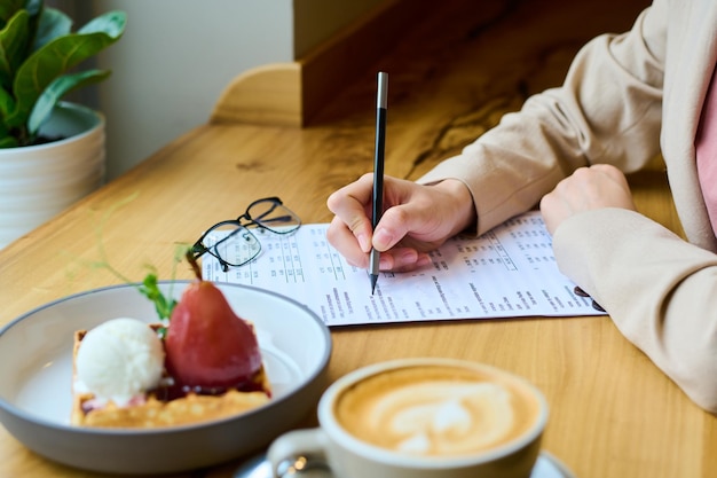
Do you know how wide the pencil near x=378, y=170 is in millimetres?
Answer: 7 millimetres
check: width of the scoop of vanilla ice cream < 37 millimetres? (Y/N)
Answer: N
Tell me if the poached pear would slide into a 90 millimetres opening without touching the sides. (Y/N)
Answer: Y
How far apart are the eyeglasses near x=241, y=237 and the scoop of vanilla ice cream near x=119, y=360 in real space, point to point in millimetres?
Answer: 344 millimetres
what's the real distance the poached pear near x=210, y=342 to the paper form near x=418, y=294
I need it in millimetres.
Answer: 256 millimetres
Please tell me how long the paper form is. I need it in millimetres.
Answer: 282 millimetres
